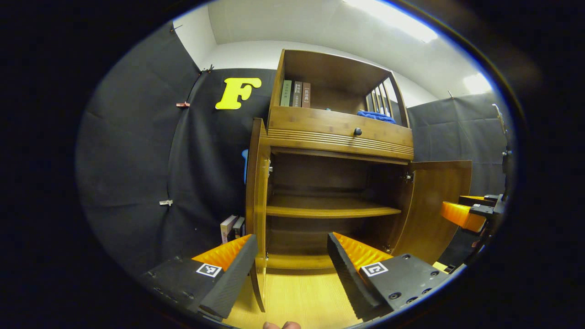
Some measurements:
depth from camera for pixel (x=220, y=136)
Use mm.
828 mm
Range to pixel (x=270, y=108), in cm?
44.4 cm
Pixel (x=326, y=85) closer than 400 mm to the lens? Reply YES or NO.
NO
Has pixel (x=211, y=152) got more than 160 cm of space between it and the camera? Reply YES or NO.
NO
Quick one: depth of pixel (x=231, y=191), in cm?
84.4 cm
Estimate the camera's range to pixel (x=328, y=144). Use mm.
438 mm
